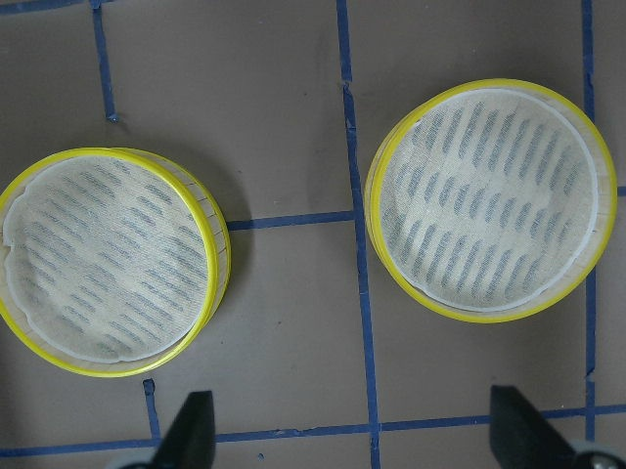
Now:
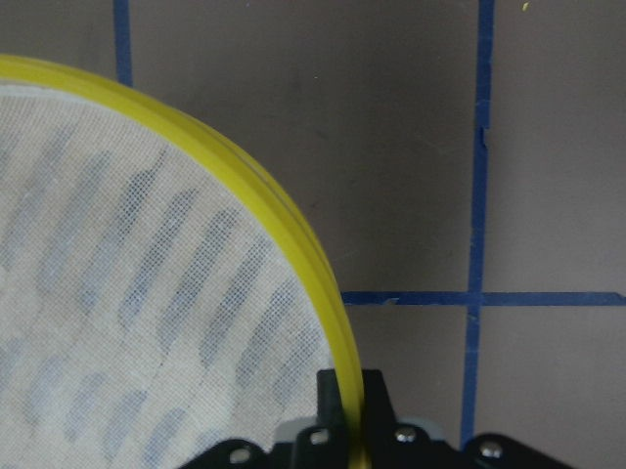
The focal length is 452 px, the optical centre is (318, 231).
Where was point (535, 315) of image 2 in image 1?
out of view
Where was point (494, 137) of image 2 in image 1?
[596, 79]
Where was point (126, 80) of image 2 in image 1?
[347, 65]
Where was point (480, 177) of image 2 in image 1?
[589, 107]
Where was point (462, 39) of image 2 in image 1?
[570, 16]
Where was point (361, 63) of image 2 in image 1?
[503, 39]
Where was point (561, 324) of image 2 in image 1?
out of view
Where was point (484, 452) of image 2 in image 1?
on the gripper
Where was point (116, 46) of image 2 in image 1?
[340, 43]
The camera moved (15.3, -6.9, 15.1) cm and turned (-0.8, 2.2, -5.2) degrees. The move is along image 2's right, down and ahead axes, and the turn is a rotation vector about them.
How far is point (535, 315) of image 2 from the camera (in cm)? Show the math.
Match in image 1: out of view, so can't triangulate
Depth ≈ 32.2 cm
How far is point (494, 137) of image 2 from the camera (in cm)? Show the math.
Match in image 1: (596, 79)
Lens distortion: small
Without the rotation = (596, 79) rotated by (0.8, -2.2, 5.2) degrees = (586, 100)
Disparity in x = 586 − 494 = 92 px
Pixels from centre = 586 − 318 = 268 px
Depth = (focal length × move right − pixels from centre × move ahead) ÷ disparity = (452 × 15.3 − 268 × 15.1) ÷ 92 = (6915.6 − 4046.8) ÷ 92 = 2868.8 ÷ 92 = 31.2 cm
